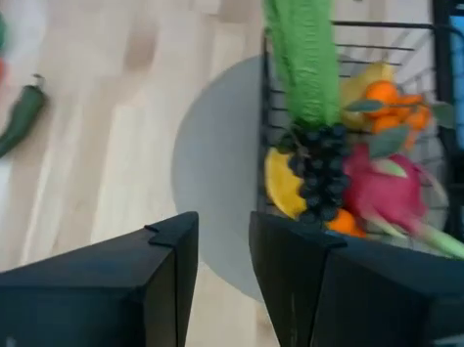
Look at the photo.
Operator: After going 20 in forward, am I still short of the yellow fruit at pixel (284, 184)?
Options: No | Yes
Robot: No
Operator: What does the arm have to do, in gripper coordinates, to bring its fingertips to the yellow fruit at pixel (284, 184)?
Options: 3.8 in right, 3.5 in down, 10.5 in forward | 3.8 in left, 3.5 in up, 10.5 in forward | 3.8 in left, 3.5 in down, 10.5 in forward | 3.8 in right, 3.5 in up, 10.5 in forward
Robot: 3.8 in right, 3.5 in down, 10.5 in forward
